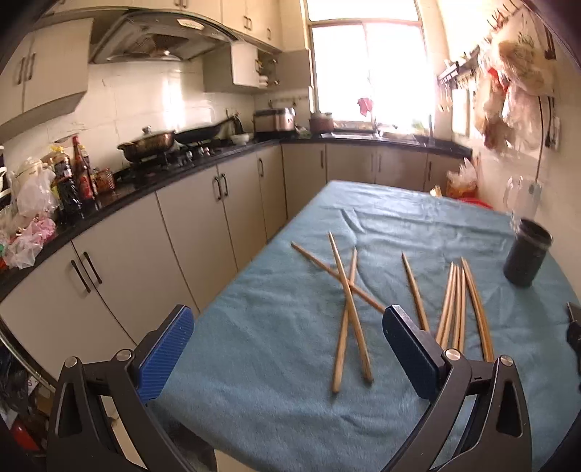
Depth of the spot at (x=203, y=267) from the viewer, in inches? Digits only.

42.8

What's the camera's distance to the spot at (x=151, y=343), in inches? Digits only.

2.8

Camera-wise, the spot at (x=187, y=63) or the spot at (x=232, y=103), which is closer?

spot at (x=187, y=63)

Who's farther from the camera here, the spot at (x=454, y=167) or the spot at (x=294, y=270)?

spot at (x=454, y=167)

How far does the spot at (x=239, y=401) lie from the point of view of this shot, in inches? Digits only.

6.2

